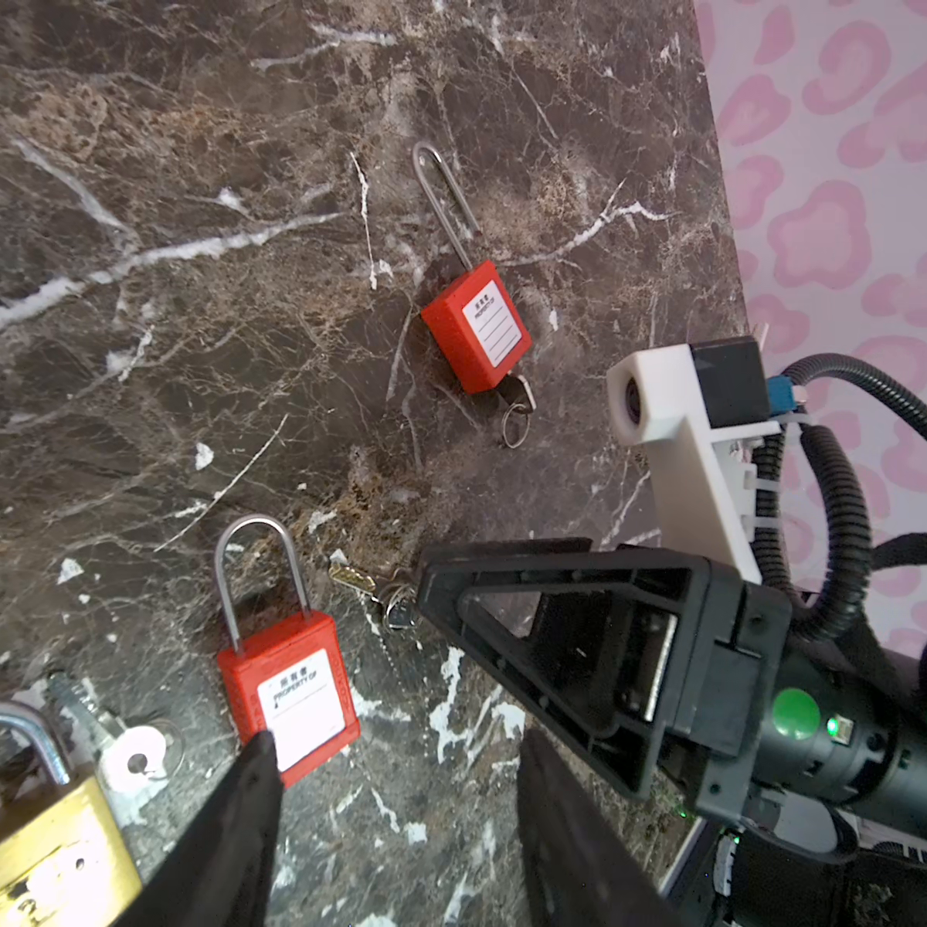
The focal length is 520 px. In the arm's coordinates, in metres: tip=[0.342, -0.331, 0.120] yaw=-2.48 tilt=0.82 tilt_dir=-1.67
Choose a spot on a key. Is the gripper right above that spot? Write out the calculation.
Key: pixel (392, 590)
Spot straight below the gripper: (200, 644)
Gap right in the picture: about 0.082 m
Gap up in the picture: about 0.011 m
Picture right, in the arm's axes = (cos(yaw), sin(yaw)) = (cos(-2.48), sin(-2.48)) = (-0.789, -0.614)
Picture up, in the arm's axes = (-sin(yaw), cos(yaw)) = (0.614, -0.789)
Move = gap right * picture right + gap up * picture up = 0.082 * (-0.789, -0.614) + 0.011 * (0.614, -0.789) = (-0.058, -0.059) m
New position = tip + move = (0.342, -0.331) + (-0.058, -0.059) = (0.284, -0.390) m
Length of the move = sqrt((-0.058)^2 + (-0.059)^2) = 0.083 m
Lined up (within 0.02 m)? 0.083 >= 0.02, so no
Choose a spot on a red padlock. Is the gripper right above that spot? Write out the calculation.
Red padlock: pixel (283, 670)
Spot straight below the gripper: (200, 644)
Gap right in the picture: about 0.022 m
Gap up in the picture: about -0.007 m
Picture right, in the arm's axes = (cos(yaw), sin(yaw)) = (cos(-2.48), sin(-2.48)) = (-0.789, -0.614)
Picture up, in the arm's axes = (-sin(yaw), cos(yaw)) = (0.614, -0.789)
Move = gap right * picture right + gap up * picture up = 0.022 * (-0.789, -0.614) + (-0.007) * (0.614, -0.789) = (-0.022, -0.008) m
New position = tip + move = (0.342, -0.331) + (-0.022, -0.008) = (0.320, -0.339) m
Length of the move = sqrt((-0.022)^2 + (-0.008)^2) = 0.023 m
Lined up (within 0.02 m)? 0.023 >= 0.02, so no
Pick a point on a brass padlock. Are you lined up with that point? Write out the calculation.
Brass padlock: pixel (41, 867)
Spot straight below the gripper: (200, 644)
Gap right in the picture: about -0.045 m
Gap up in the picture: about -0.046 m
Picture right, in the arm's axes = (cos(yaw), sin(yaw)) = (cos(-2.48), sin(-2.48)) = (-0.789, -0.614)
Picture up, in the arm's axes = (-sin(yaw), cos(yaw)) = (0.614, -0.789)
Move = gap right * picture right + gap up * picture up = -0.045 * (-0.789, -0.614) + (-0.046) * (0.614, -0.789) = (0.007, 0.064) m
New position = tip + move = (0.342, -0.331) + (0.007, 0.064) = (0.349, -0.267) m
Length of the move = sqrt(0.007^2 + 0.064^2) = 0.064 m
Lined up (within 0.02 m)? 0.064 >= 0.02, so no
